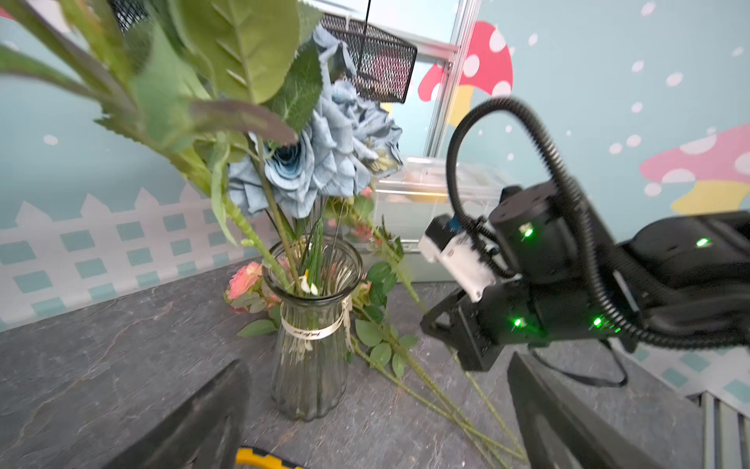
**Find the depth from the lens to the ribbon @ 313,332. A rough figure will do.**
Around 265mm.

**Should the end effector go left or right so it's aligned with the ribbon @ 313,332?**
Left, as far as I can tell.

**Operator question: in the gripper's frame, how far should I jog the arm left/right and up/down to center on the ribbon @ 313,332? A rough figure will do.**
It's 66mm to the left and 120mm down.

